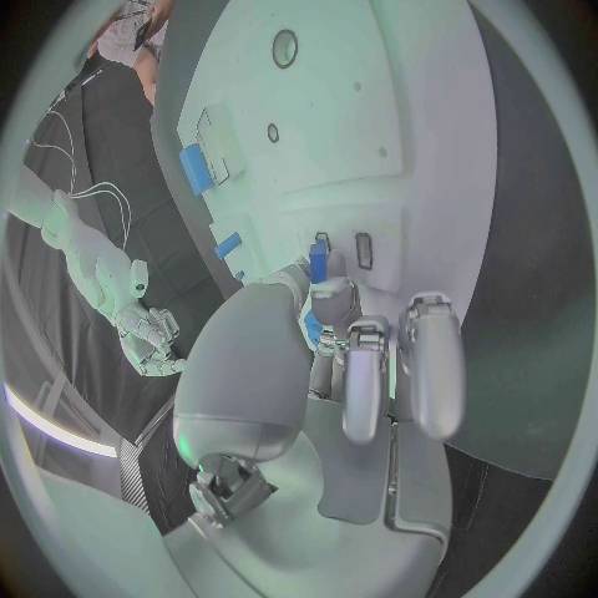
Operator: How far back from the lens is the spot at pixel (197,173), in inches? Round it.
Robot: That's 8 inches.
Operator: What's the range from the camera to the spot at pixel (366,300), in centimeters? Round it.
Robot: Around 15 centimeters.
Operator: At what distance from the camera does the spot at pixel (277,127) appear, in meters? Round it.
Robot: It's about 0.10 meters away.
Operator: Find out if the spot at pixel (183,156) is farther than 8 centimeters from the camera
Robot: Yes.
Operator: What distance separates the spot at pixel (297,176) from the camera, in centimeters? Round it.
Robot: That's 12 centimeters.
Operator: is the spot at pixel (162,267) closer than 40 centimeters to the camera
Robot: No.
